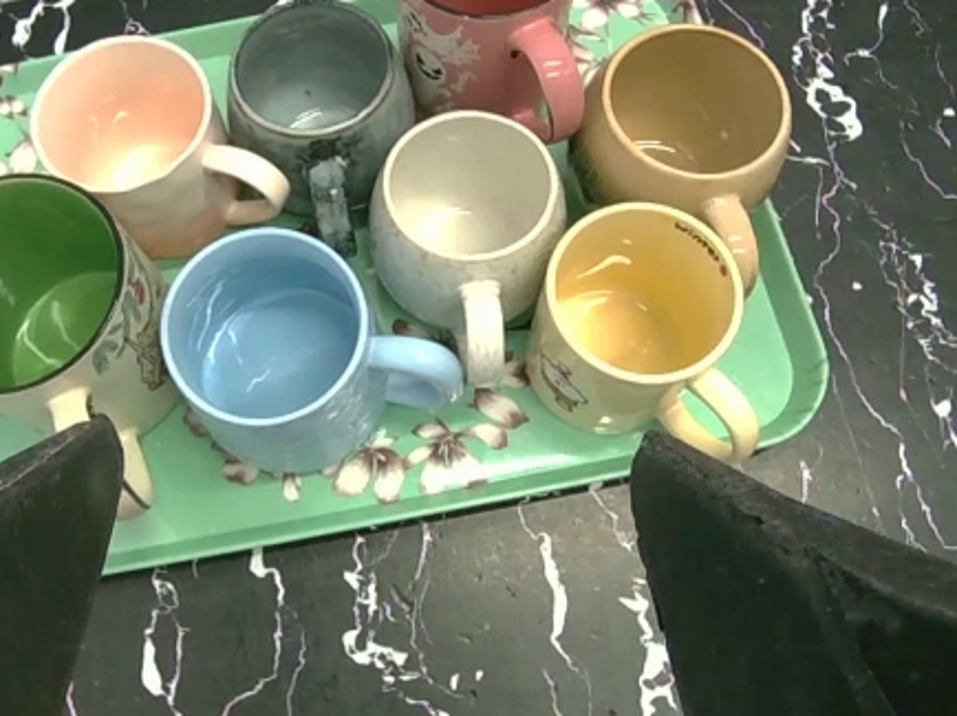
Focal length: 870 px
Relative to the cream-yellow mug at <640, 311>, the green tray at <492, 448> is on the left in the image.
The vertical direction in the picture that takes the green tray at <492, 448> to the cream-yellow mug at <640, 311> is up.
